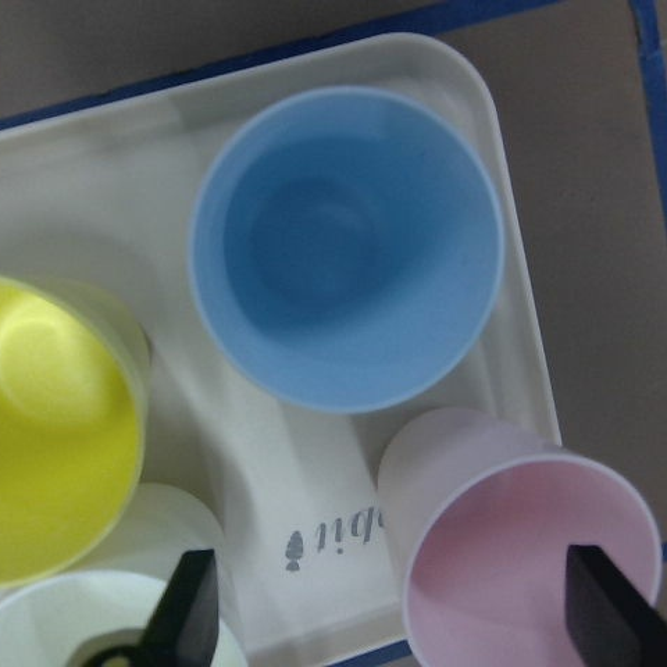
I'm teleoperating. How do I nudge the gripper in its own frame to get to the light-blue cup at column 349, row 250?
Measured from the fingertips in the gripper frame, the light-blue cup at column 349, row 250 lies 0.9 cm to the left, 8.0 cm up and 7.9 cm forward.
What's the left-right separation from the fingertips to the yellow cup at column 9, row 432?
The TCP must translate sideways to align with the yellow cup at column 9, row 432, by 12.1 cm to the left.
Please report the distance between the lens and the yellow cup at column 9, row 432.
Measured from the camera, the yellow cup at column 9, row 432 is 21.0 cm away.
